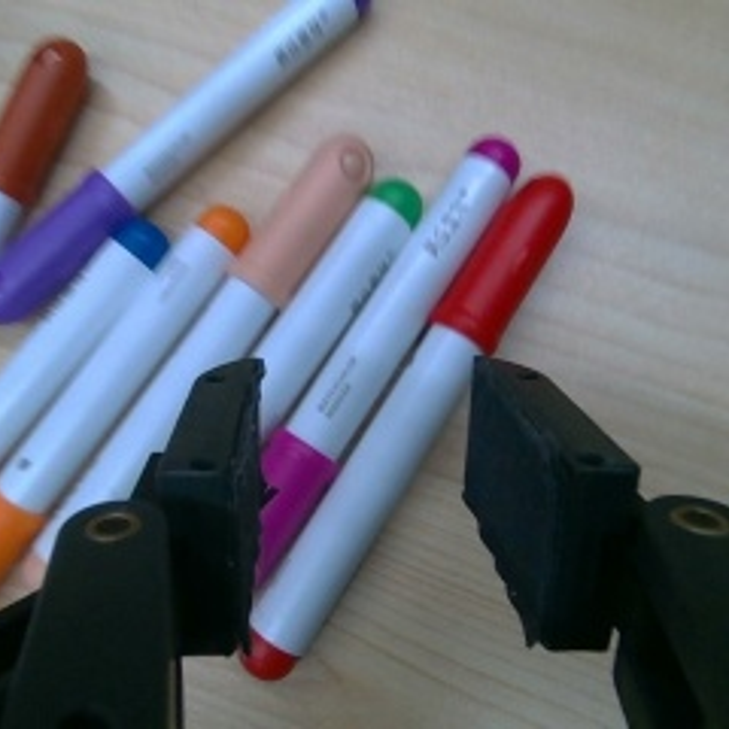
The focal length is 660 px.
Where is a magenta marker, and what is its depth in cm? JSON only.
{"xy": [308, 444], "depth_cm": 15.3}
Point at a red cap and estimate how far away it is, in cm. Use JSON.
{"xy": [487, 293], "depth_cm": 15.5}
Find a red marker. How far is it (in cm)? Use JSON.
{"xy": [37, 113], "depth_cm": 17.5}
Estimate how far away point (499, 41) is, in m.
0.181
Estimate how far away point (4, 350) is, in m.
0.178
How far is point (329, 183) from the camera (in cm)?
16.3
